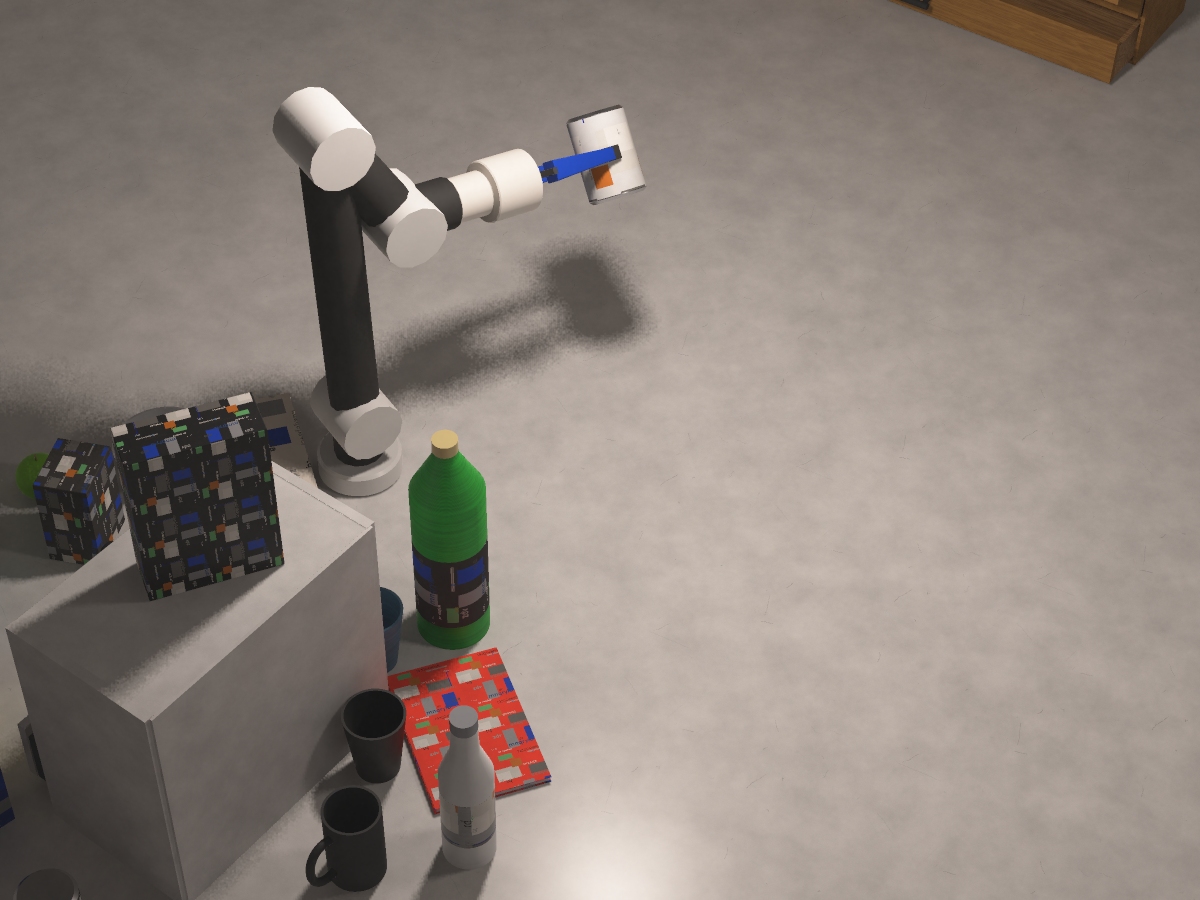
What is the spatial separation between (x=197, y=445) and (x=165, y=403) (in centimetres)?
80.8

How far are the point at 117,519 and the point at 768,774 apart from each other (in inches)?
34.39

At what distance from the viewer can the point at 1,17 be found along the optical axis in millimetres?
3602

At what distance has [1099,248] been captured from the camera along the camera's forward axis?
323.3 centimetres

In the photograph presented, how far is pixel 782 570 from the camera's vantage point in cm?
278.8

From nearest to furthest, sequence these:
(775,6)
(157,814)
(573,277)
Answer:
(157,814) → (573,277) → (775,6)

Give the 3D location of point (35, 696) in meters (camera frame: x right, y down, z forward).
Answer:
(-0.587, 0.256, 2.346)

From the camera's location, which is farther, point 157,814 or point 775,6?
point 775,6

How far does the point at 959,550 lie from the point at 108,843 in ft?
3.58

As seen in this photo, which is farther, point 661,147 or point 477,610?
point 661,147

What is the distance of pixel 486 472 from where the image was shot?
2900mm

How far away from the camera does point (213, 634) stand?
2286mm

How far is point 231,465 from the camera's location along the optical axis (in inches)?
87.74

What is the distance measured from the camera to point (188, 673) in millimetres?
2250

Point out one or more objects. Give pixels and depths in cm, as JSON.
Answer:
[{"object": "bottle", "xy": [467, 795], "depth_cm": 237.5}, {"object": "cup", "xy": [375, 733], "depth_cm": 256.8}]

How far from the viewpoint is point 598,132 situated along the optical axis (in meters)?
2.76

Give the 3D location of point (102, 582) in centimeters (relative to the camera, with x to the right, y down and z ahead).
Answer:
(-51.5, 13.7, 233.4)

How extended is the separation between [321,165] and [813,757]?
0.87 meters
